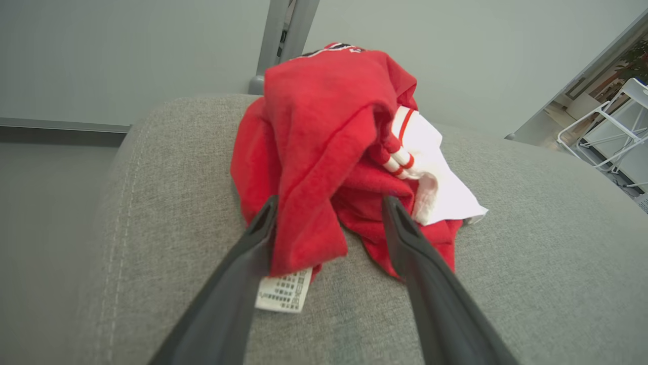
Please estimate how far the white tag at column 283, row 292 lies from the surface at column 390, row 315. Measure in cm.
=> 6.6 cm
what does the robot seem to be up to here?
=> It looks like it's about to pick up or sort out a piece of clothing.
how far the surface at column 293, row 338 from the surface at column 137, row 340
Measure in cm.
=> 7.2 cm
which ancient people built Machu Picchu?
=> the Inca
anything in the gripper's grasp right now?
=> It doesn't look like it's gripping anything; the jaws are open.
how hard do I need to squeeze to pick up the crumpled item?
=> gently, it's soft fabric
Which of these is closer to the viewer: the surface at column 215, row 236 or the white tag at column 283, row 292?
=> The white tag at column 283, row 292
